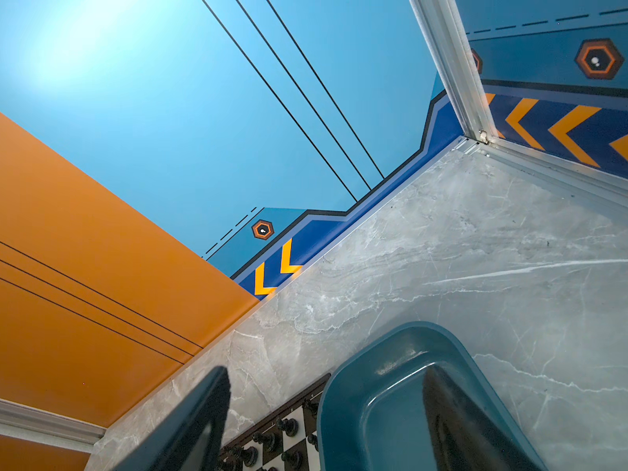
Please tell me the depth of point [440, 97] as seen from the camera.
48.8 cm.
Which is at a greater distance from the camera, point [393, 279] or point [619, 230]?
Point [393, 279].
Give the depth of point [468, 233] relative to the camera.
36.2 cm.
Which of point [492, 358] and point [547, 435] is at the front, depth-wise?
Point [547, 435].
does the camera sit more than 15 cm from point [438, 366]
Yes or no?
Yes.
how far point [492, 358] from point [547, 435]
6.4 cm.
How far would I have to move to get from point [393, 279] to point [440, 97] in a straight line?
34.3 cm.
